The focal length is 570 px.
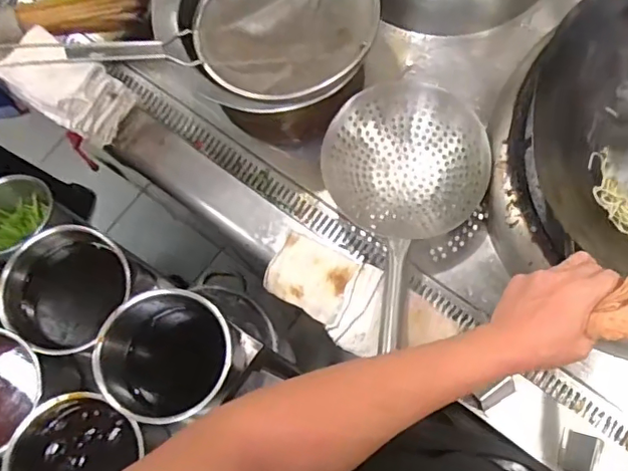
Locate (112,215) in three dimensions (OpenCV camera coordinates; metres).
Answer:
(-0.539, -0.043, 1.723)

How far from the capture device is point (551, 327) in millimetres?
469

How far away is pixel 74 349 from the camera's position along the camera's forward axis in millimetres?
740

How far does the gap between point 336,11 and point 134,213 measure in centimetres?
102.6

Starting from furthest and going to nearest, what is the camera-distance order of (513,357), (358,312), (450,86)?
(450,86), (358,312), (513,357)

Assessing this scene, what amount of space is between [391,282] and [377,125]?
9.92 inches

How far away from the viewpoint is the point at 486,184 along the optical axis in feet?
2.564

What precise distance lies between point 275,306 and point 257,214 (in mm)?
340

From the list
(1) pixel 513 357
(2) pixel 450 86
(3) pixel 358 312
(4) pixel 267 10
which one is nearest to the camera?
(1) pixel 513 357

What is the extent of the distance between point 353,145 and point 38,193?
43.1cm

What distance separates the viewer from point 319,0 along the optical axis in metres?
0.822

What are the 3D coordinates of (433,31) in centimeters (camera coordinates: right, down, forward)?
(21.3, -34.6, 99.5)

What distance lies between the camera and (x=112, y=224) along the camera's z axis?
171.6 centimetres

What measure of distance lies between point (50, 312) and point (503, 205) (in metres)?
0.609

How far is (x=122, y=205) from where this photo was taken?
5.612 ft

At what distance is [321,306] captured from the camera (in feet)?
2.598

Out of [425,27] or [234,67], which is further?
[425,27]

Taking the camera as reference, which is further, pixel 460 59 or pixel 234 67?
pixel 460 59

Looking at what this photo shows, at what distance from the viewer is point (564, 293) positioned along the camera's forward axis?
0.474 metres

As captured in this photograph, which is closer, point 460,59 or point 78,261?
point 78,261

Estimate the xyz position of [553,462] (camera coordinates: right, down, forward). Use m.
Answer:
(0.302, 0.287, 0.647)

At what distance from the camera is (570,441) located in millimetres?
660

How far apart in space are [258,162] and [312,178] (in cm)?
8.6
